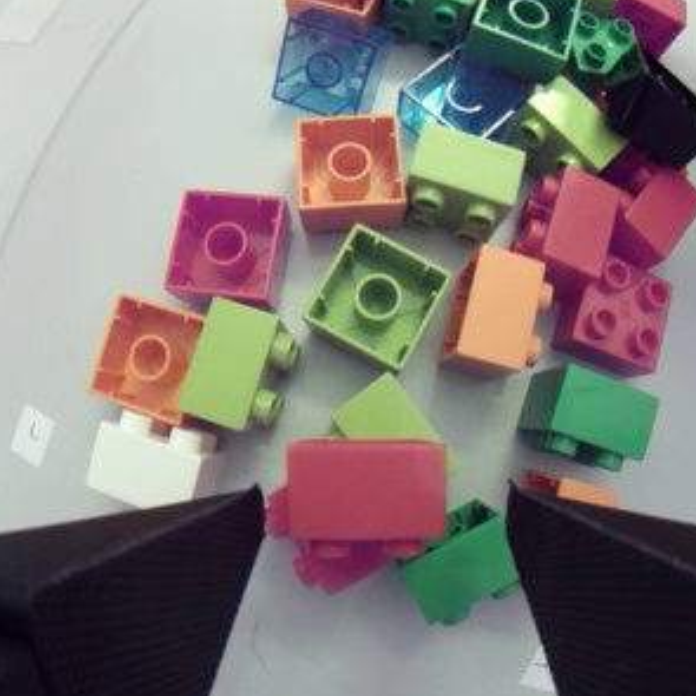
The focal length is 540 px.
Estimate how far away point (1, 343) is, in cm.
16.1
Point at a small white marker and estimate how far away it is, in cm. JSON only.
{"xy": [36, 425], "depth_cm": 15.9}
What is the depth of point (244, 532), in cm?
9.8
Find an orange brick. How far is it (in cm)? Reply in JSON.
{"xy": [503, 293], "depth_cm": 14.1}
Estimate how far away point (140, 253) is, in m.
0.167
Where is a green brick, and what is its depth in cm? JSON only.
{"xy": [246, 345], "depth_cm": 13.5}
